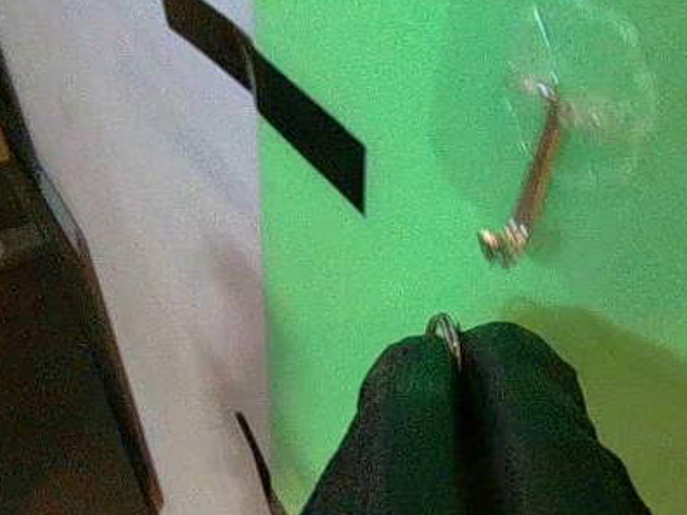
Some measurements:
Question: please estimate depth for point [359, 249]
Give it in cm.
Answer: 17.0

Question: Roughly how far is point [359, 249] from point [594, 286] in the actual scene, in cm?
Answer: 7.4

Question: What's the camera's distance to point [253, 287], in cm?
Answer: 25.1

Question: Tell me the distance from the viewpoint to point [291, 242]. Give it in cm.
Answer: 20.5

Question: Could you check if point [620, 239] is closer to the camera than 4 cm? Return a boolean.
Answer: False

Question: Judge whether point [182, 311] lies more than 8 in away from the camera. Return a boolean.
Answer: True

